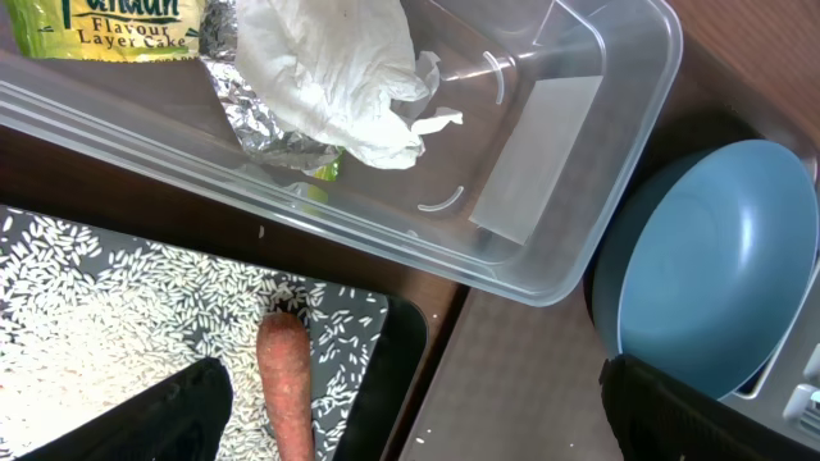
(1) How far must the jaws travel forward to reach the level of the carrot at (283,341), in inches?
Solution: about 3.7 inches
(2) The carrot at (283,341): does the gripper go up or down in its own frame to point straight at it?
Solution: down
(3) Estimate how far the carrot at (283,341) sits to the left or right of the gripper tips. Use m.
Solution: left by 0.065 meters
